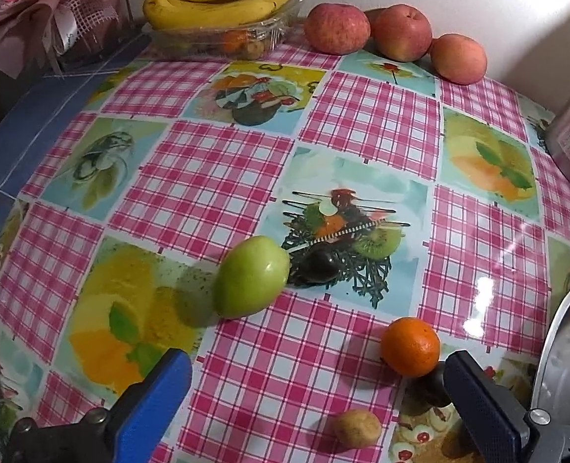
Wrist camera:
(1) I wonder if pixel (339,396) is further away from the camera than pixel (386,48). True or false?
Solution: False.
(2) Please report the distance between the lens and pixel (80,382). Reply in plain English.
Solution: Pixel (80,382) sits about 16.5 cm away.
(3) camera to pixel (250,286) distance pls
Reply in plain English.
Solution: I'd estimate 16.5 cm.
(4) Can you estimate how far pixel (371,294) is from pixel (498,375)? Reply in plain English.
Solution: They're about 11.4 cm apart.
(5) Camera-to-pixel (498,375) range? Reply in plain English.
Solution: I'd estimate 15.8 cm.
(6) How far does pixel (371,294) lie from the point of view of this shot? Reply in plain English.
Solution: 19.2 cm.
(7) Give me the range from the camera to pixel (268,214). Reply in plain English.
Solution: Roughly 22.3 cm.
